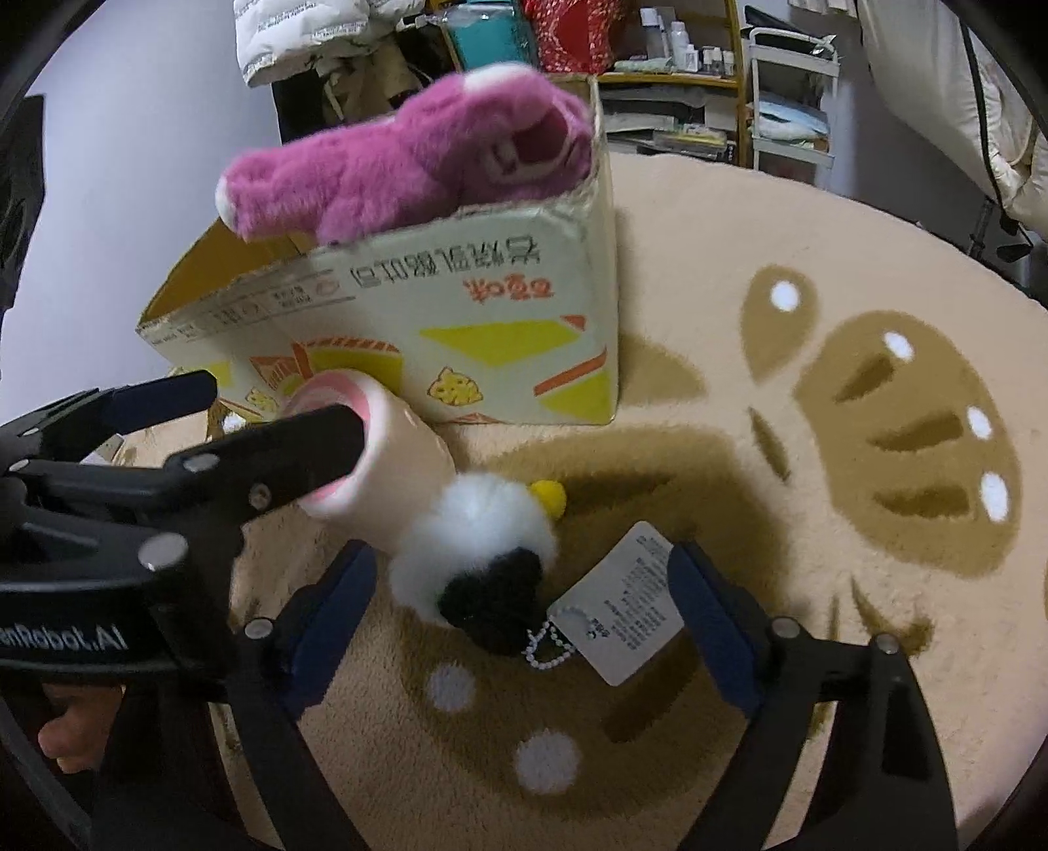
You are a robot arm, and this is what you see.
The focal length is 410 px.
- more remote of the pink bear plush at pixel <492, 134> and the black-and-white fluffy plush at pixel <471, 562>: The black-and-white fluffy plush
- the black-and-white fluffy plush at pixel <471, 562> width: 0.045 m
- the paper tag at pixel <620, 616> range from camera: 0.132 m
